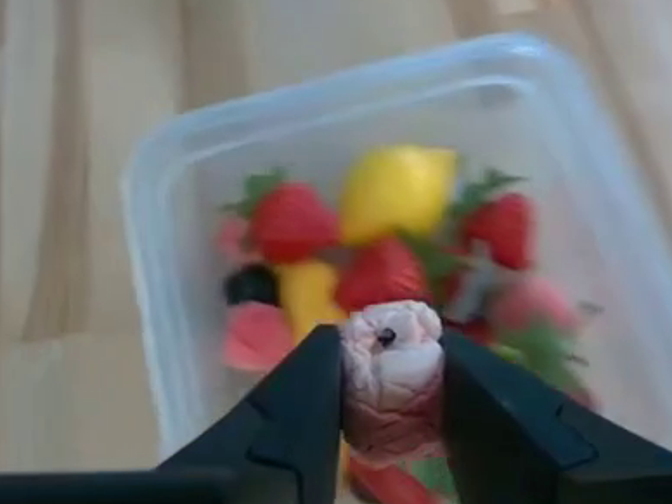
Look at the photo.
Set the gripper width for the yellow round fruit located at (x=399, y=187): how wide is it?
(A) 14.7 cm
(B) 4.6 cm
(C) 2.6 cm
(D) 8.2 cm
B
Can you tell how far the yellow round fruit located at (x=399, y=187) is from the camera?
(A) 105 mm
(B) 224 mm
B
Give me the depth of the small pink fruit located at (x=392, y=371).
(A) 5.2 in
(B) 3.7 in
B
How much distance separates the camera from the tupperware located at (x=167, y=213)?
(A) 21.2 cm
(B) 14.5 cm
A
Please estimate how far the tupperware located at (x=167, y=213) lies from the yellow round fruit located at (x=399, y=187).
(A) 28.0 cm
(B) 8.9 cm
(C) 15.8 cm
B
